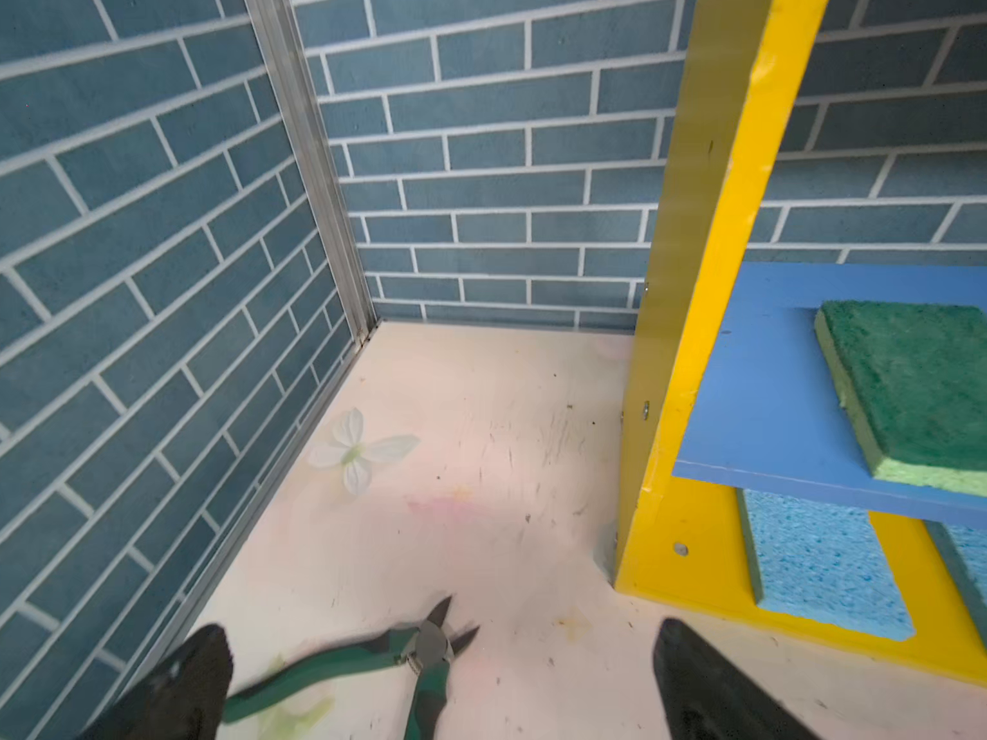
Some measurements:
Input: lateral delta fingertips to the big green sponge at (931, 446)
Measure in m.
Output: Right by 0.213 m
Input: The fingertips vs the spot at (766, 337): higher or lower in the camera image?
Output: Lower
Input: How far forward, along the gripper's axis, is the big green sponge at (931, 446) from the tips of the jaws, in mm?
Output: 91 mm
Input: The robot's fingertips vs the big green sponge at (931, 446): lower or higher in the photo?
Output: Lower
